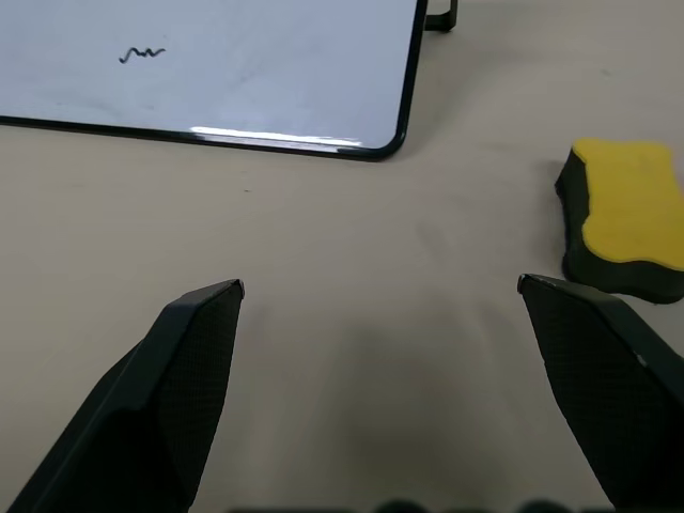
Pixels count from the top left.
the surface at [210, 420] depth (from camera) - 7.9 cm
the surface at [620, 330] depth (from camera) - 6.8 cm
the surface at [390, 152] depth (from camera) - 20.0 cm
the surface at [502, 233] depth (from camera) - 17.9 cm
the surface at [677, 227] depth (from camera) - 14.5 cm
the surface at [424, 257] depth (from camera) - 17.1 cm
